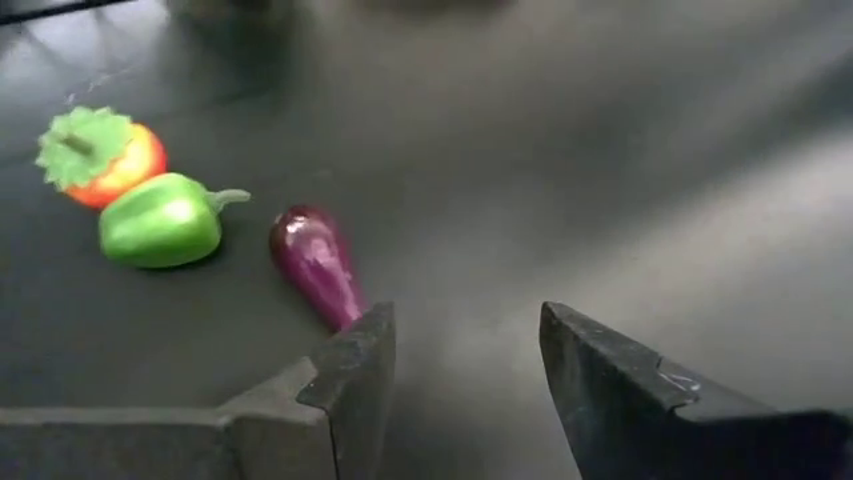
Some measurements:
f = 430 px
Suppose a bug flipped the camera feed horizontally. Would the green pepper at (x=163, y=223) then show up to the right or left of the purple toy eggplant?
right
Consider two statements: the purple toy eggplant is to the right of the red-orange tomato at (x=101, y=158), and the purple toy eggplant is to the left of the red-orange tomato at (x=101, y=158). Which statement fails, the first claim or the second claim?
the second claim
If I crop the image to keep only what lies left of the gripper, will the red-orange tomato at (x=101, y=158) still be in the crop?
yes
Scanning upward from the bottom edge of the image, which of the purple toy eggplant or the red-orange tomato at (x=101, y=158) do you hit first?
the purple toy eggplant
